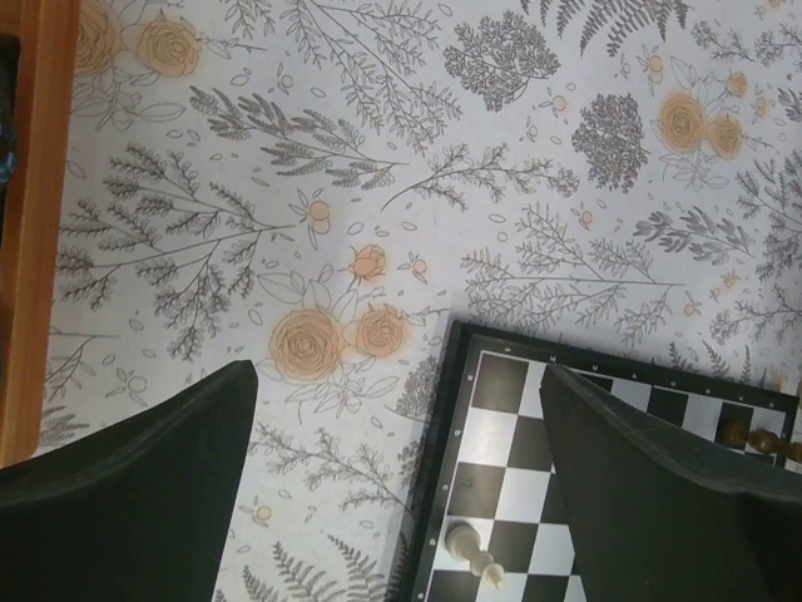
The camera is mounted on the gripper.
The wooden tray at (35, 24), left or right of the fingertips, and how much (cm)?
My estimate is 13.6 centimeters left.
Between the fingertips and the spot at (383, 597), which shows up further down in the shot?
In the shot, the spot at (383, 597) appears further down.
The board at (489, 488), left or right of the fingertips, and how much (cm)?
My estimate is 4.9 centimeters right.
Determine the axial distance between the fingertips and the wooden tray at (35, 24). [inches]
About 4.9 inches along the axis.
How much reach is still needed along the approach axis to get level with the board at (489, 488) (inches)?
1.5 inches along the approach axis.
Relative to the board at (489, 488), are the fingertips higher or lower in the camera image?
In the camera image, the fingertips appear higher than the board at (489, 488).
